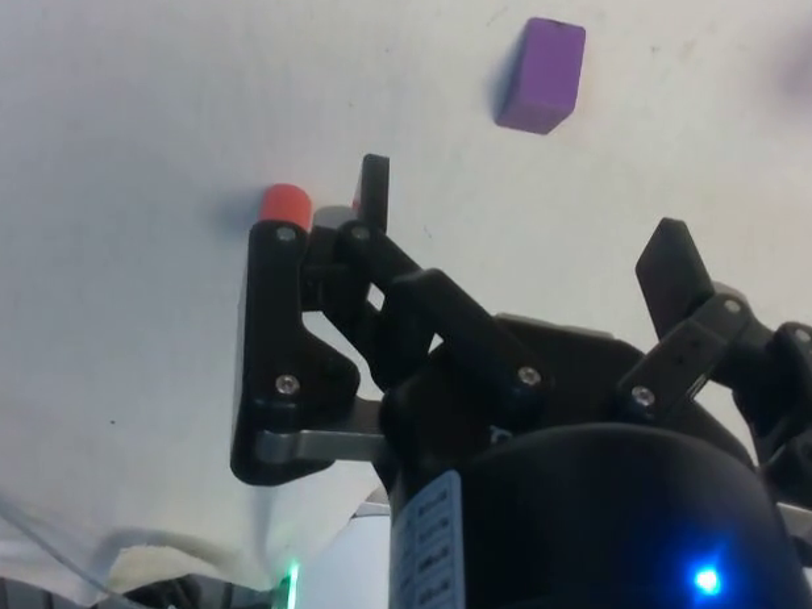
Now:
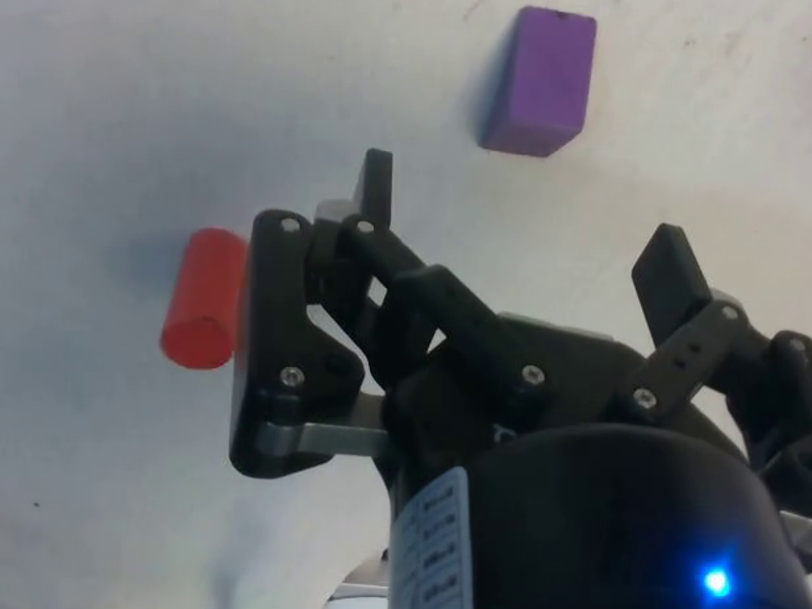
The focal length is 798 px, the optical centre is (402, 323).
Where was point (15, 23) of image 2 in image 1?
[152, 16]
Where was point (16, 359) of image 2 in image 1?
[114, 290]
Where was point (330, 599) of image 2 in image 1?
[353, 516]
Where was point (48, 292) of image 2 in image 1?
[148, 233]
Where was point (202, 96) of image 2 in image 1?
[286, 78]
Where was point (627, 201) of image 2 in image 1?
[608, 173]
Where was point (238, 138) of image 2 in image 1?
[310, 112]
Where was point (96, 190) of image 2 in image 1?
[197, 149]
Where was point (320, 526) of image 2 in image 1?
hidden
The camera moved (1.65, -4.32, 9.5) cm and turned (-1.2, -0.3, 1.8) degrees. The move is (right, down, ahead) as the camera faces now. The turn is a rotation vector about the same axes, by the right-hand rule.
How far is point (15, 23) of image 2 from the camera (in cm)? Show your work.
In image 1: (152, 16)
Lens distortion: small
Corrected for the turn = (152, 16) rotated by (1.2, 0.3, -1.8) degrees = (145, 5)
Parallax in x = 145 − 15 = 130 px
Pixels from centre = 145 − 402 = -257 px
Depth = (focal length × move right − pixels from centre × move ahead) ÷ parallax = (798 × 1.65 − (-257) × 9.5) ÷ 130 = (1316.7 − (-2441.5)) ÷ 130 = 3758.2 ÷ 130 = 28.9 cm
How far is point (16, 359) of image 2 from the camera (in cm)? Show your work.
In image 1: (114, 290)
Lens distortion: small
Corrected for the turn = (114, 290) rotated by (1.2, 0.3, -1.8) degrees = (117, 282)
Parallax in x = 117 − 16 = 101 px
Pixels from centre = 117 − 402 = -285 px
Depth = (focal length × move right − pixels from centre × move ahead) ÷ parallax = (798 × 1.65 − (-285) × 9.5) ÷ 101 = (1316.7 − (-2707.5)) ÷ 101 = 4024.2 ÷ 101 = 39.8 cm
